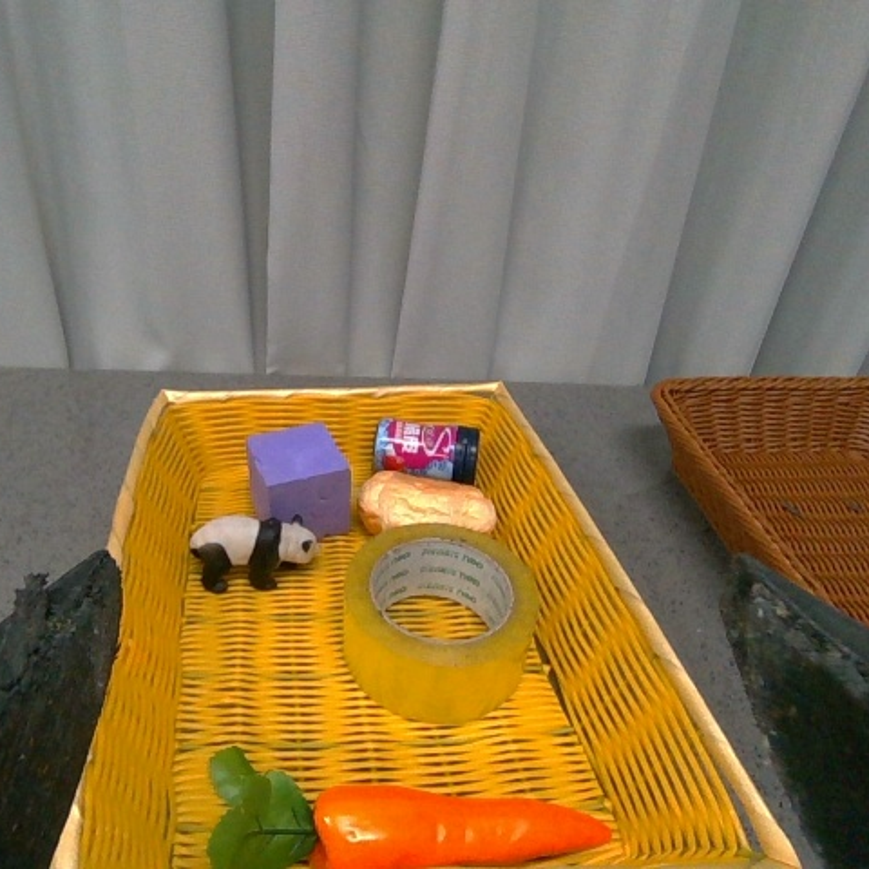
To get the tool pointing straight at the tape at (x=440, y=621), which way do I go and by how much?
0.048 metres to the right, 0.255 metres down.
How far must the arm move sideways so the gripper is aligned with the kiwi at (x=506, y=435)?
Not found.
